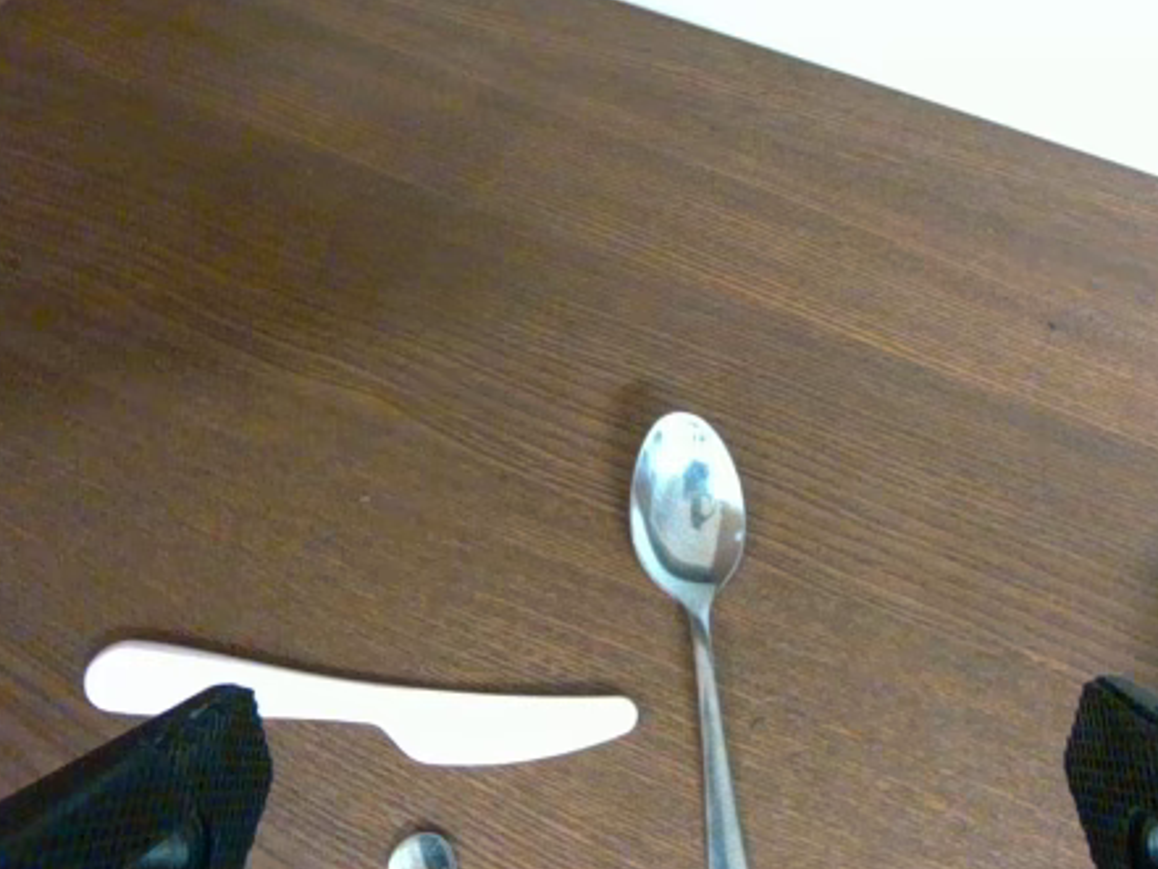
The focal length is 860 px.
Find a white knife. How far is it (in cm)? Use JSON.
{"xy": [458, 728], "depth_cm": 27.6}
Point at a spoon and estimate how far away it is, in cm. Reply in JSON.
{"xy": [686, 487], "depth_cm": 29.6}
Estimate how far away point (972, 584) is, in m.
0.309
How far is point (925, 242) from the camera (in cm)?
37.6
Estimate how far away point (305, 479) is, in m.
0.313
